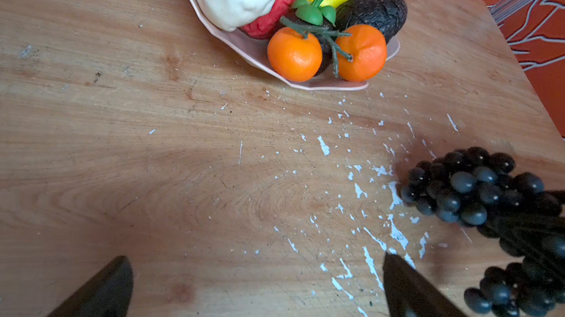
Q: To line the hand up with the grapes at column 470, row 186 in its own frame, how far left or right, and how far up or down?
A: right 19.5cm / down 6.4cm
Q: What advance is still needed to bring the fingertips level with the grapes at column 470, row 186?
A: 11.9cm
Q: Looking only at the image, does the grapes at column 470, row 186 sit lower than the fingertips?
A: no
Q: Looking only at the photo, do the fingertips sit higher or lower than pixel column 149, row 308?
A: higher
